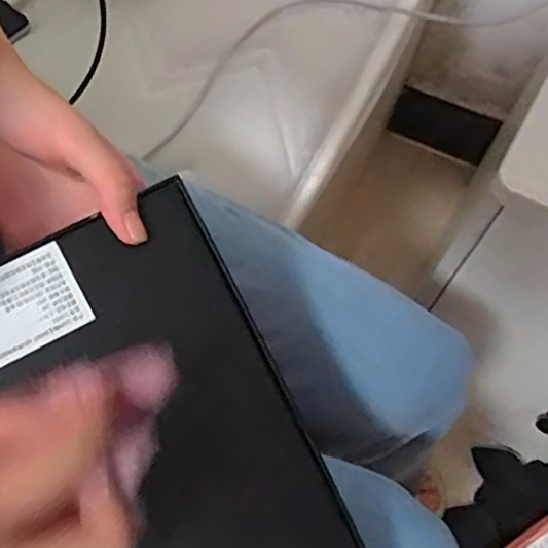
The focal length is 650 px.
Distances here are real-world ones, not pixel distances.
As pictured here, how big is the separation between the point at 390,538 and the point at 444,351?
5.08 inches

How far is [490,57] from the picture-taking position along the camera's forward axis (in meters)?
1.033

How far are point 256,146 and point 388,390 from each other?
0.250 metres

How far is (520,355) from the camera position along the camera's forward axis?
0.748 meters

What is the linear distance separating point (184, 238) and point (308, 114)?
304 millimetres

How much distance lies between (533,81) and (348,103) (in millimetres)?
512

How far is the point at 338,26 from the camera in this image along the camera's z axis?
639 mm

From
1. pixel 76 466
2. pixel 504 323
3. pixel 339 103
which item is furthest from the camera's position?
pixel 504 323

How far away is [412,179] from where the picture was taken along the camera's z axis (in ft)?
3.848

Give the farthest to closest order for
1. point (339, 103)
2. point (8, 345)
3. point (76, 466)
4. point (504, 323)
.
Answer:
1. point (504, 323)
2. point (339, 103)
3. point (8, 345)
4. point (76, 466)

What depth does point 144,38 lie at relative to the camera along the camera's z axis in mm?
609

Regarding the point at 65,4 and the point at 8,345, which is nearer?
the point at 8,345

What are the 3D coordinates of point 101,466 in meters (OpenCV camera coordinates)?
(-0.062, 0.069, 0.225)

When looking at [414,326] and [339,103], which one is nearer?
[414,326]

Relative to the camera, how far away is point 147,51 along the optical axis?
23.84 inches

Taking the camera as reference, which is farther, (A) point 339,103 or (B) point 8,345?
(A) point 339,103

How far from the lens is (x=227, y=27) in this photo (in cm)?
63.6

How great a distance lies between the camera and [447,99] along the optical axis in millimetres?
1116

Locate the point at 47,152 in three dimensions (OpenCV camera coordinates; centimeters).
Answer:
(-10.8, -5.8, 30.3)

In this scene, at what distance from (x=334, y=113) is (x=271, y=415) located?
1.119 ft

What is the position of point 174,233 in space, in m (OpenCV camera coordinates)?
(-0.050, -0.019, 0.318)

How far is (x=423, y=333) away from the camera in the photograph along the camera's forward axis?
1.470 ft

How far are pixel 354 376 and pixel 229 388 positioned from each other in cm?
12.2
